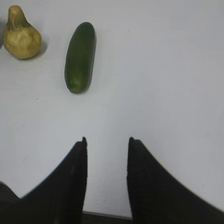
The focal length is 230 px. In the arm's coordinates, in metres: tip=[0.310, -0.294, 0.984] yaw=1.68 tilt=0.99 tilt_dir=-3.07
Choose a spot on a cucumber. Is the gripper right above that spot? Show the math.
Cucumber: at (80, 56)
Where the gripper would land: (95, 215)
Error right in the picture ≈ -0.031 m
Error up in the picture ≈ 0.254 m
Picture right, in the arm's axes = (cos(yaw), sin(yaw)) = (cos(1.68), sin(1.68)) = (-0.109, 0.994)
Picture up, in the arm's axes = (-sin(yaw), cos(yaw)) = (-0.994, -0.109)
Move = error right × picture right + error up × picture up = -0.031 × (-0.109, 0.994) + 0.254 × (-0.994, -0.109) = (-0.249, -0.058) m
New position = tip + move = (0.310, -0.294) + (-0.249, -0.058) = (0.061, -0.352) m
Distance to move = √((-0.249)² + (-0.058)²) = 0.256 m
Lined up (within 0.02 m)? 0.256 ≥ 0.02, so no
